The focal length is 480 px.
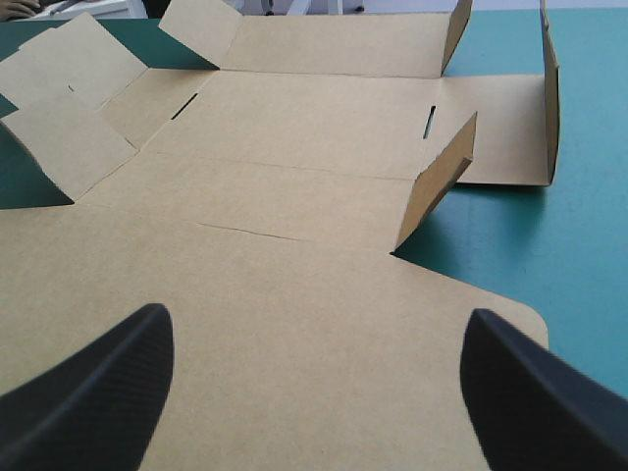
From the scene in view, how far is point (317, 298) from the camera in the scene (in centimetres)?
33.1

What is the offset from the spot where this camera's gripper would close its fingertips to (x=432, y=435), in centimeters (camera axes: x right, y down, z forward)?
(6.1, 8.5, 13.5)

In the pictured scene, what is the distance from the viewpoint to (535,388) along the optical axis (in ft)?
0.285

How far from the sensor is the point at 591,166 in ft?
1.331

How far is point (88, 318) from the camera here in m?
0.337

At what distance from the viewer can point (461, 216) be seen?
0.378 meters

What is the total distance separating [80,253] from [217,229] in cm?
10.8

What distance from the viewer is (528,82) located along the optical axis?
51.0cm

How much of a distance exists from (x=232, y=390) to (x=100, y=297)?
12.9cm

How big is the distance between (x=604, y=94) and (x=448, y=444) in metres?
0.396

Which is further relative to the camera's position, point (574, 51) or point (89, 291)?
point (574, 51)

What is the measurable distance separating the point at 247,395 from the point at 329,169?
220mm

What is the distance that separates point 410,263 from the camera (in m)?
0.342

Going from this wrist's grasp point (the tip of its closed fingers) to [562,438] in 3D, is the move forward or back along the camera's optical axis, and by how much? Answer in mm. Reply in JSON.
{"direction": "back", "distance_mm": 45}

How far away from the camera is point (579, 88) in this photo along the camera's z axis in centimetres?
49.5

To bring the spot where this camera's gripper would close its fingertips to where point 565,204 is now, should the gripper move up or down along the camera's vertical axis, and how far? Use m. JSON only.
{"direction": "up", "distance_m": 0.038}

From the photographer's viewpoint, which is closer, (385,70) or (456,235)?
(456,235)

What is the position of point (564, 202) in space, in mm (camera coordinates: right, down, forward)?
(194, -8, 377)

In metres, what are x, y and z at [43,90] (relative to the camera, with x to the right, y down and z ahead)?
(-0.291, -0.132, 0.530)

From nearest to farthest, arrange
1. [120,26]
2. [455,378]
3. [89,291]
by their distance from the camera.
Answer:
1. [455,378]
2. [89,291]
3. [120,26]

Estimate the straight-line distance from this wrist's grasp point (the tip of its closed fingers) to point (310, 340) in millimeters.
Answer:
191

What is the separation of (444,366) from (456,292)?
5.3cm

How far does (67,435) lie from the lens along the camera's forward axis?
73mm

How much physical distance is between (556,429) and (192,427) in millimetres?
238

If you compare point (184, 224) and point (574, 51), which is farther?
point (574, 51)

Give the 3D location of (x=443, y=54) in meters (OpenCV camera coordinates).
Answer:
(0.149, -0.181, 0.559)

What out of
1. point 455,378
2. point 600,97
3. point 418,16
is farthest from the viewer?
point 418,16
